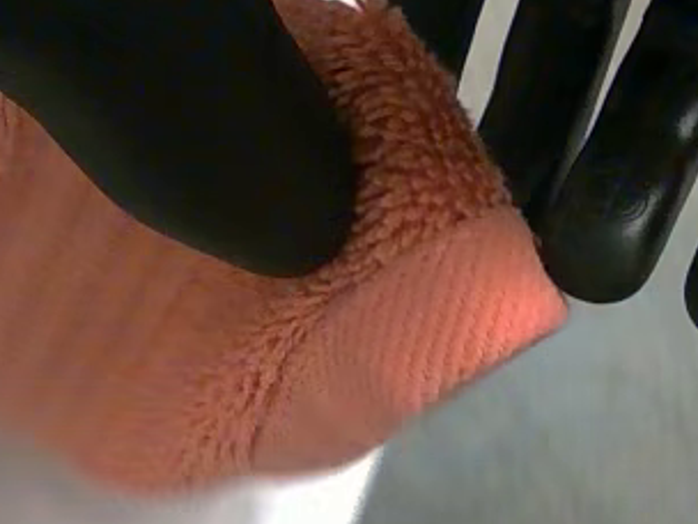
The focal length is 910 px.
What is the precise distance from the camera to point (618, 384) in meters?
0.703

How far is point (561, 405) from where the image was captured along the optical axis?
0.726 metres

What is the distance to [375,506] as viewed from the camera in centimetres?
83.1

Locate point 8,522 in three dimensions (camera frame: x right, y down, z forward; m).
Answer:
(-0.080, 0.062, 0.222)

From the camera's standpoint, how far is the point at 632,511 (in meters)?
0.754

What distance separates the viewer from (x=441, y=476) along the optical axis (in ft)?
2.606

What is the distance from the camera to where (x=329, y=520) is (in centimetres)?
31.1

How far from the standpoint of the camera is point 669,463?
0.722 meters

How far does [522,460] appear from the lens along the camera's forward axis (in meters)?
0.762

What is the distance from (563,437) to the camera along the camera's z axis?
2.428 ft
